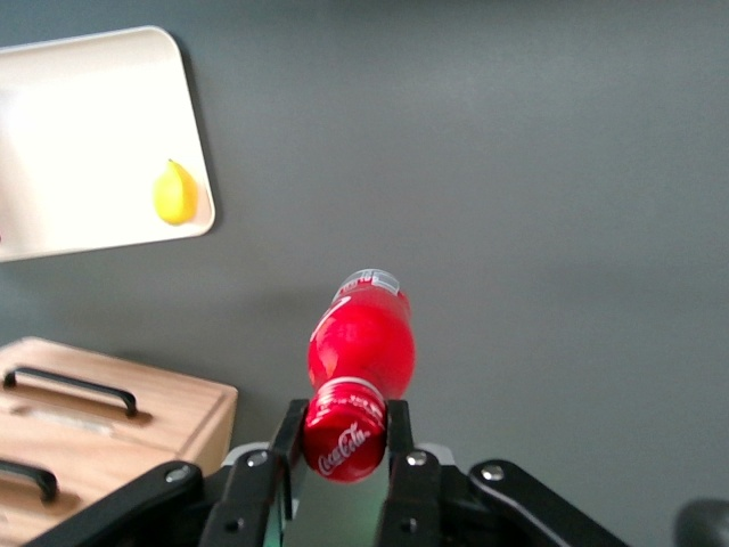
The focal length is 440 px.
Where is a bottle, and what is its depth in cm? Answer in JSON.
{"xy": [360, 342], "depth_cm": 18.2}
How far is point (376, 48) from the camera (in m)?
0.543
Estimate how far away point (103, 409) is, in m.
0.574
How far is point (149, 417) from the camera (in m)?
0.582
